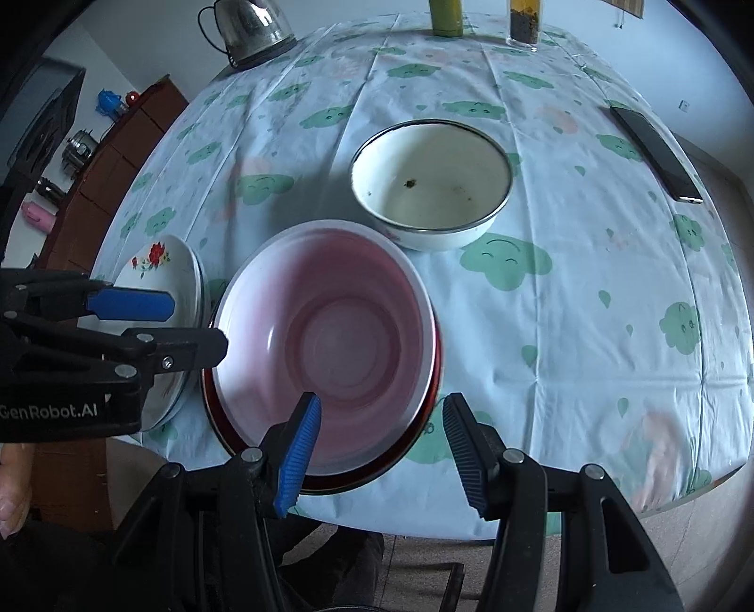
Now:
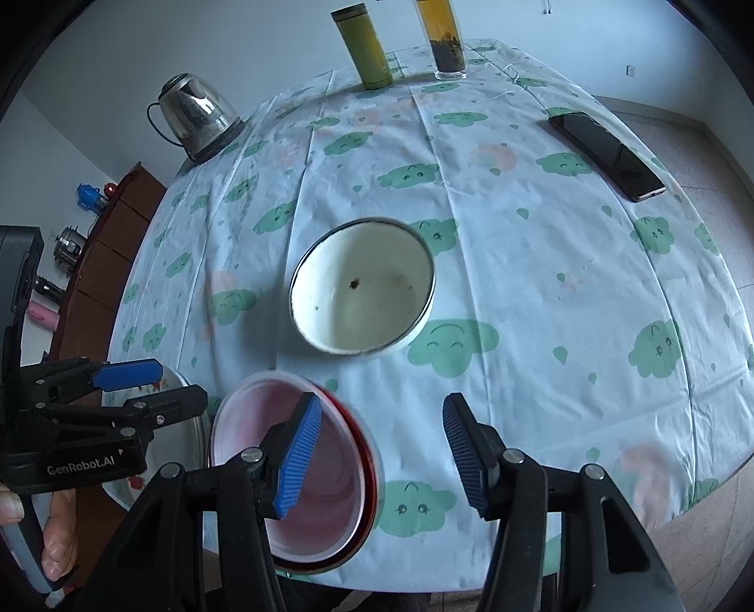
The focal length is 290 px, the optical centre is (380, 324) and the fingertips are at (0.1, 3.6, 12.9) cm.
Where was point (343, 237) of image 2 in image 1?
[415, 131]
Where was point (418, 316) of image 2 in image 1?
[485, 216]
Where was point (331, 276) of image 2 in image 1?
[390, 168]
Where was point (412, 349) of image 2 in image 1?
[466, 254]
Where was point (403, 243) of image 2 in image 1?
[477, 150]
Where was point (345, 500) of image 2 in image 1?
[367, 407]
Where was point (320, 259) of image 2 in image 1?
[385, 146]
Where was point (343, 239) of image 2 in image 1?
[415, 134]
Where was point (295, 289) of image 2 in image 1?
[356, 165]
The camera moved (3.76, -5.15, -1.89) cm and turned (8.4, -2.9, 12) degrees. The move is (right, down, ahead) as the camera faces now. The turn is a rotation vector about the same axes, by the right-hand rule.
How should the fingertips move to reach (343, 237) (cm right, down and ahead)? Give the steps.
In image 1: (415, 131)
Lens distortion: too large to triangulate
Estimated depth ≈ 22.1 cm
Right of the camera ≈ -2.9 cm
Down from the camera ≈ -6.9 cm
Offset = (right, down, depth) − fingertips = (-2.9, -6.9, 22.1) − (0.1, 3.6, 12.9) = (-3.0, -10.5, 9.2) cm
If I closed now, would that point be between the fingertips? no
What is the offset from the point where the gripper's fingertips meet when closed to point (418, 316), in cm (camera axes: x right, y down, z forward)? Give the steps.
In image 1: (485, 216)
Lens distortion: too large to triangulate
Estimated depth ≈ 17.1 cm
Right of the camera = (x − centre x) × depth ÷ focal length = (418 − 380) × 17.1 ÷ 290 = 2.2 cm
Down from the camera = (y − centre y) × depth ÷ focal length = (316 − 324) × 17.1 ÷ 290 = -0.5 cm
Offset = (right, down, depth) − fingertips = (2.2, -0.5, 17.1) − (0.1, 3.6, 12.9) = (2.1, -4.1, 4.2) cm
If I closed now, would that point be between the fingertips? no
